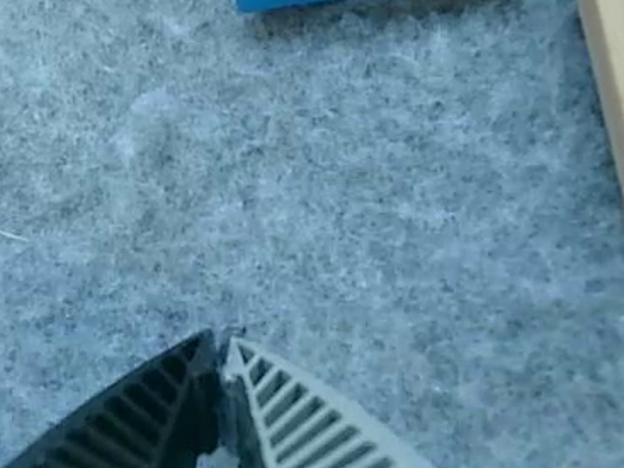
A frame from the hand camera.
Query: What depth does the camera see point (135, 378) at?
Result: 11.2 cm
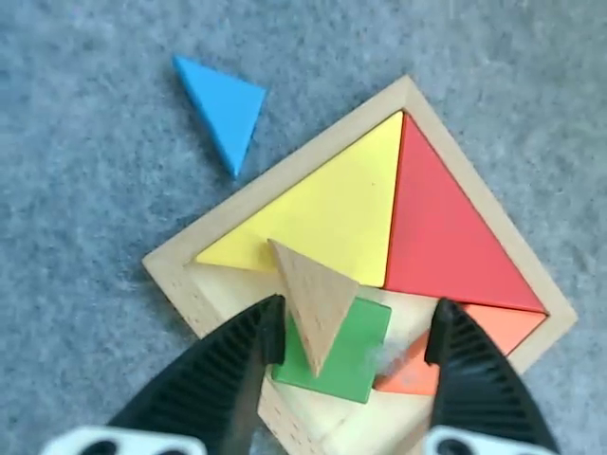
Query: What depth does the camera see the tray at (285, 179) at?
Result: 15.3 cm
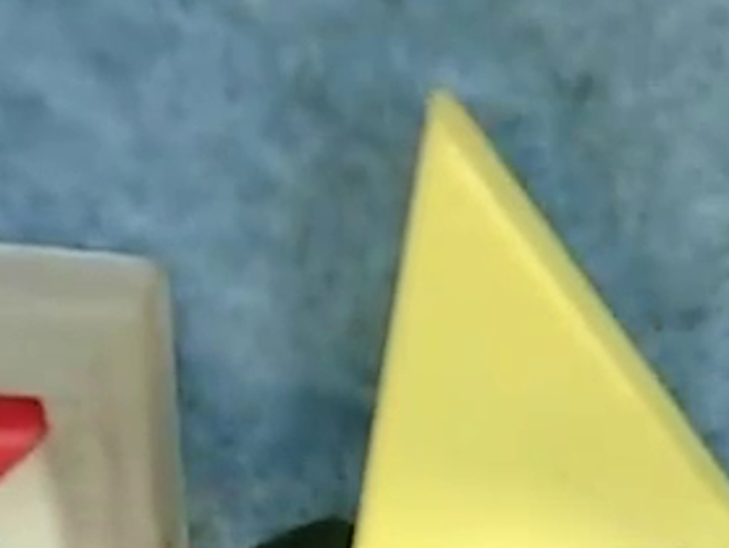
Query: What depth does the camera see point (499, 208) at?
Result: 9.0 cm
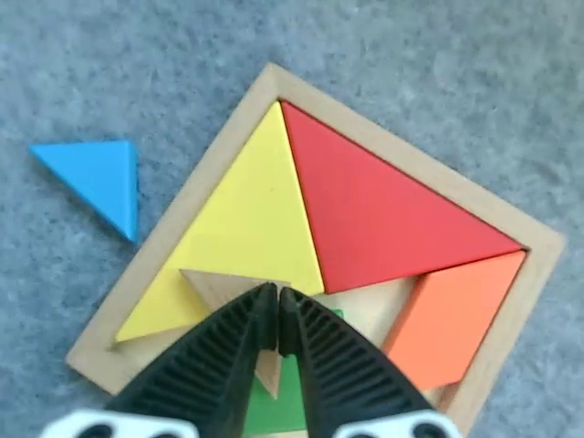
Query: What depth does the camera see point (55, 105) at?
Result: 14.8 cm
